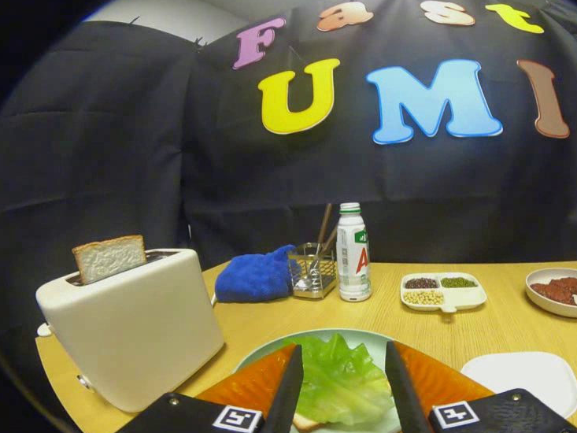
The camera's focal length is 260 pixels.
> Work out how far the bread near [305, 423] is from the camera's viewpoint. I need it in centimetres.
around 14.4 centimetres
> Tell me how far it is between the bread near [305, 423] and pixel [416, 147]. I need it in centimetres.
around 66.2 centimetres
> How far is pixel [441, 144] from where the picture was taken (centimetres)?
around 53.5 centimetres
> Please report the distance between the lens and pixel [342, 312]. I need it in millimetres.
around 397 millimetres
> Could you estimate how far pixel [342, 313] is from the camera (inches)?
around 15.5 inches
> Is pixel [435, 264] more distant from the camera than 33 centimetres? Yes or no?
yes
